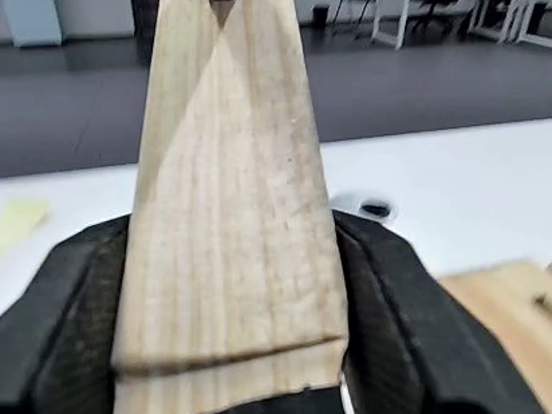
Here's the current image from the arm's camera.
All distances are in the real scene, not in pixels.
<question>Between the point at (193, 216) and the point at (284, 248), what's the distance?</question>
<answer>0.7 inches.</answer>
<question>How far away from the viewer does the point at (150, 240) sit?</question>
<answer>2.9 inches.</answer>
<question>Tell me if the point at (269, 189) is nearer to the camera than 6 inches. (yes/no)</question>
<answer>Yes.</answer>
